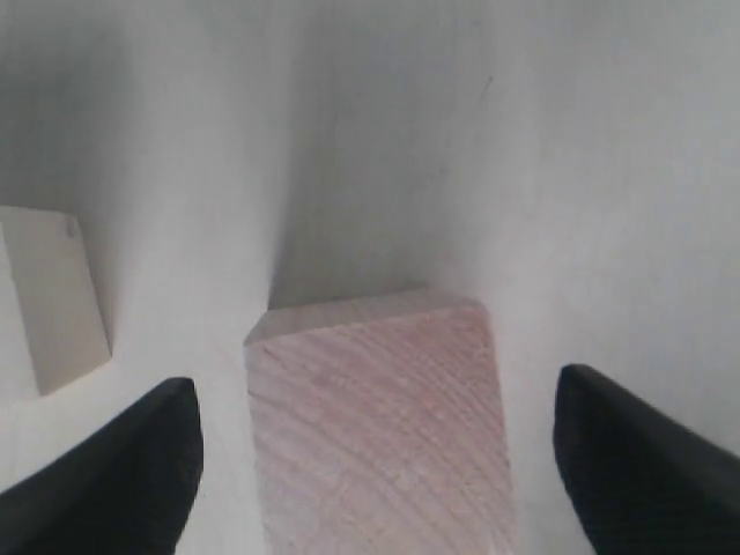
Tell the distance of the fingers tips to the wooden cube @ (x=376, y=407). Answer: approximately 13 mm
